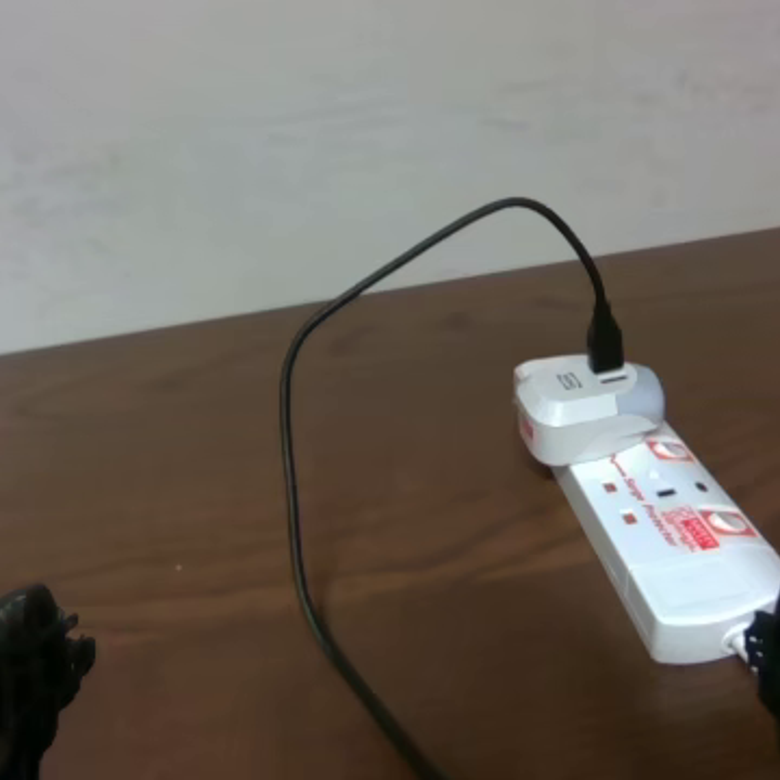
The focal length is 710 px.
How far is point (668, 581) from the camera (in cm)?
27.6
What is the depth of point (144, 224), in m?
0.566
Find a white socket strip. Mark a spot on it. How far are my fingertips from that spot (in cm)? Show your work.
Where the fingertips would meet: pixel (399, 645), depth ≈ 9.5 cm
White socket strip: pixel (694, 566), depth ≈ 28.0 cm
Forward = object depth − fingertip depth = 28.0 − 9.5 = 18.5 cm
Right of the fingertips ≈ 11.8 cm
Down from the fingertips ≈ 3.7 cm
Distance = √(forward² + right² + down²) = √(18.5² + 11.8² + 3.7²) = 22.3 cm
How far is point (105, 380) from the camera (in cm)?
53.6
